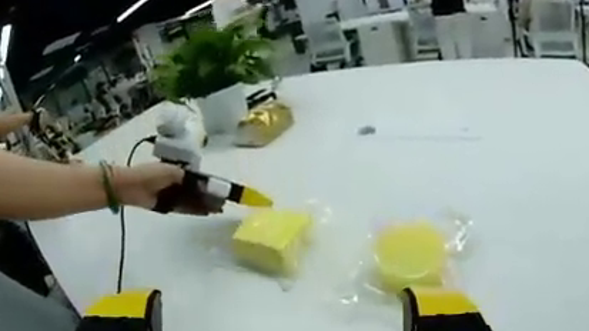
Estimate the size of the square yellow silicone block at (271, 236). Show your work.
Real span ~ 8.4 cm
Edge pixels: (256, 267), (285, 210)
Apparent span = sqrt((285 - 256)**2 + (267 - 210)**2) = 64 px
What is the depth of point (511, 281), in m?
0.22
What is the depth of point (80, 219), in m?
0.69
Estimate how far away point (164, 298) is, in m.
0.36
